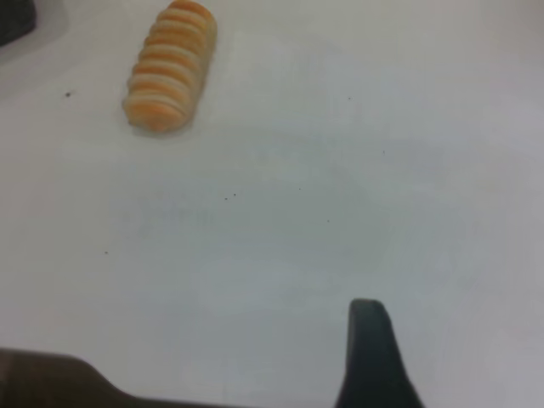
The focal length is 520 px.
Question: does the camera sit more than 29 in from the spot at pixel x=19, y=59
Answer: no

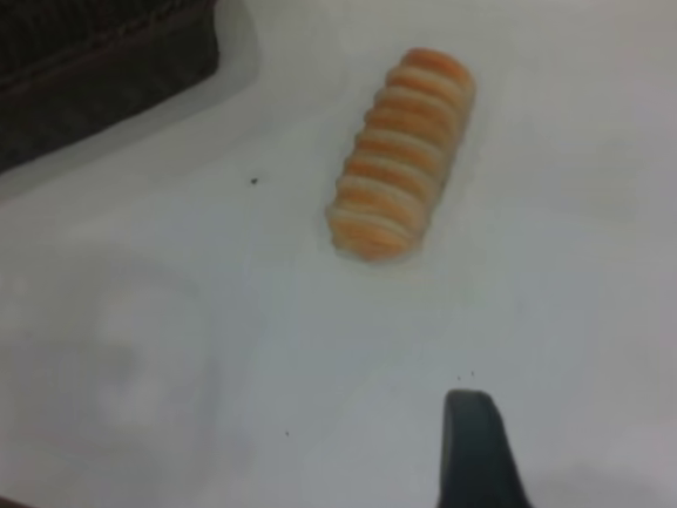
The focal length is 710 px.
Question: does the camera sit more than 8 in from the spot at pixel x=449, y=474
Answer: no

